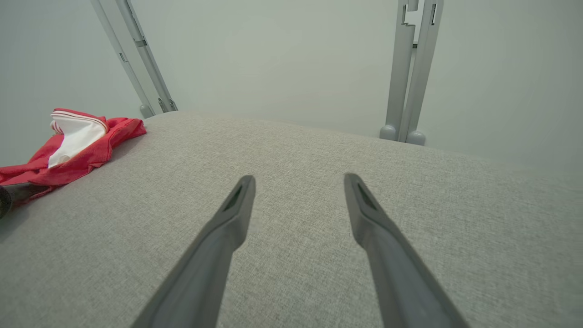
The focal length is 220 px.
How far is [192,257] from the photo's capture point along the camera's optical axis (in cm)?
6.6

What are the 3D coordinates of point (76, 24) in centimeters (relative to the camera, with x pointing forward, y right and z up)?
(74.6, -75.8, 48.7)

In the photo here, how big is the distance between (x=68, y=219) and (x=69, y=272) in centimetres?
8.8

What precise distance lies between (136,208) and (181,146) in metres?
0.129

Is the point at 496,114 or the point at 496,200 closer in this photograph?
the point at 496,200

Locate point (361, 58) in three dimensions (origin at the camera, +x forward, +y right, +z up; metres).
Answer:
(0.525, 0.163, 0.247)

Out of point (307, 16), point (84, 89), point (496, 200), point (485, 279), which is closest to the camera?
point (485, 279)

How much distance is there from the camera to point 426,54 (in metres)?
0.450

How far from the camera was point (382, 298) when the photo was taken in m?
0.067

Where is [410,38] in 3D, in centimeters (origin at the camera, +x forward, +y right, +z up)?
(45.4, 24.1, 25.4)

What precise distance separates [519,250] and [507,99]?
40.2 cm

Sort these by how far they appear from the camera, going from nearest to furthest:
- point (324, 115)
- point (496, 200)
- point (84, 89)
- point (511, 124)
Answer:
point (496, 200) < point (511, 124) < point (324, 115) < point (84, 89)

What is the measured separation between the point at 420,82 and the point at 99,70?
3.579 feet

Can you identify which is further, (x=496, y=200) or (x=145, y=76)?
(x=145, y=76)

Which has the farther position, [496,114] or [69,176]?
[496,114]

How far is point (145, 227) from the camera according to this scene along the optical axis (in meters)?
0.216

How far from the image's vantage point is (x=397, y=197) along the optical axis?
20.7cm

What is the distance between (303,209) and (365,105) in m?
0.459

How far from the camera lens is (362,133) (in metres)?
0.629

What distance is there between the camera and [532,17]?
0.337 m

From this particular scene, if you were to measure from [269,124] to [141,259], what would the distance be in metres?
0.267

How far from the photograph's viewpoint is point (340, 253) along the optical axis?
0.168 m

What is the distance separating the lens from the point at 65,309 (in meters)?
0.163
